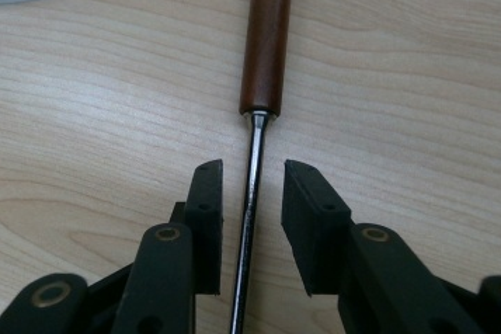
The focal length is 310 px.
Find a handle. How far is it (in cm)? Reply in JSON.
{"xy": [264, 49], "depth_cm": 11.2}
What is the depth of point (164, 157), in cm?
13.5
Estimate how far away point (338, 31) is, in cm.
14.1
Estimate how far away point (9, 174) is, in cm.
13.5
